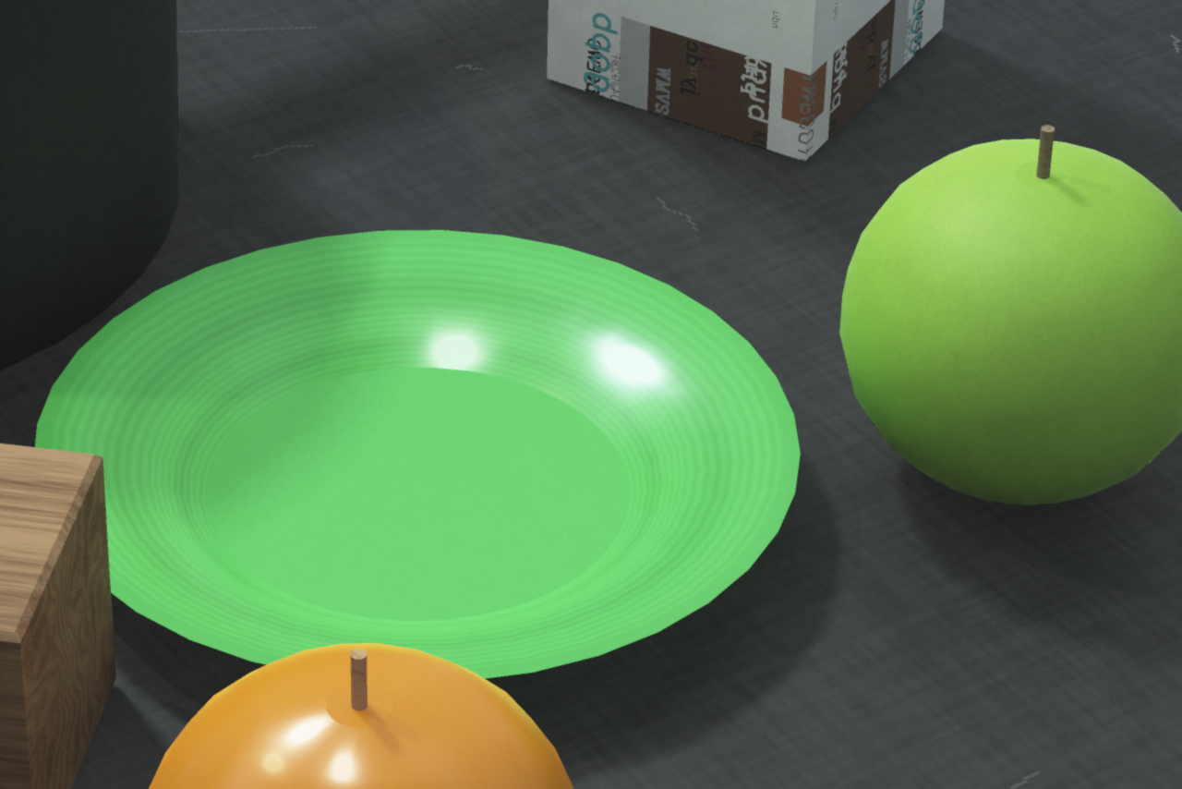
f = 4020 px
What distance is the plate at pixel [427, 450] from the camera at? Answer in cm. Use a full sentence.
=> In this image, the depth of the plate at pixel [427, 450] is roughly 77.2 centimeters.
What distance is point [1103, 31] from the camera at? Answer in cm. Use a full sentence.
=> In this image, the depth of point [1103, 31] is roughly 91.6 centimeters.
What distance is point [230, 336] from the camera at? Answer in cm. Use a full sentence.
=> In this image, the depth of point [230, 336] is roughly 78.9 centimeters.
